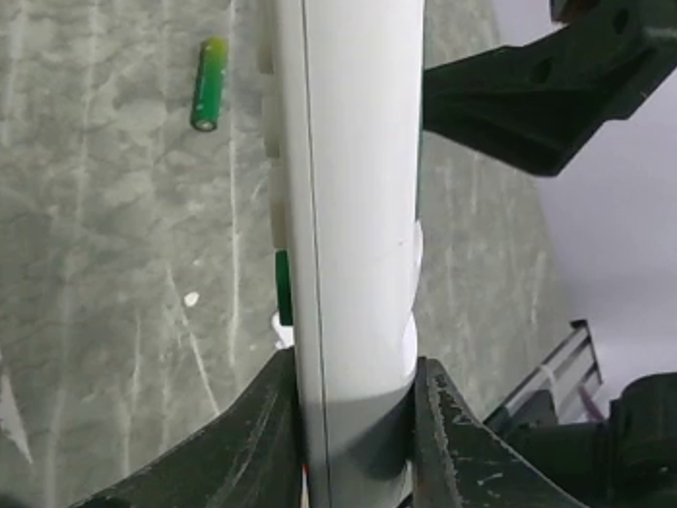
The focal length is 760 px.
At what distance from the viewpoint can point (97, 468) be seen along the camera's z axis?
0.246 metres

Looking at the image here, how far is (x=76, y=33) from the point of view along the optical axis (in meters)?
0.280

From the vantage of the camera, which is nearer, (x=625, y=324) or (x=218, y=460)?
(x=218, y=460)

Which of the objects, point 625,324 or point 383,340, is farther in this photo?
point 625,324

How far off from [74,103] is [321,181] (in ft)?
0.665

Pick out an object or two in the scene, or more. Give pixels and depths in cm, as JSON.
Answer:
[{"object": "remote", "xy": [352, 103], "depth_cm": 9.0}, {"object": "table", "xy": [12, 200], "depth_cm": 24.3}]

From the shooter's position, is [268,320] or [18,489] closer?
[18,489]

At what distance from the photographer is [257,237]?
342 mm

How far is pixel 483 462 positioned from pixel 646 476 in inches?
15.81

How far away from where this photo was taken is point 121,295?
271mm

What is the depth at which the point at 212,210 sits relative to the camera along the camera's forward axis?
321 millimetres

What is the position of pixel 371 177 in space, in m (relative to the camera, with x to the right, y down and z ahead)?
(0.004, -0.010, 0.096)

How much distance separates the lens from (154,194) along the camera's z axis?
29.4cm

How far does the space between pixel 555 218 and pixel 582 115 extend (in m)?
0.539

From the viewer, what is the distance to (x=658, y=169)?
0.714 m

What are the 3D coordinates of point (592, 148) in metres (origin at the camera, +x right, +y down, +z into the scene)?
(0.253, -0.105, 0.742)

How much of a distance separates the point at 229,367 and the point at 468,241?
0.287 m

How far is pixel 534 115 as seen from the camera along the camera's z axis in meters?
0.263
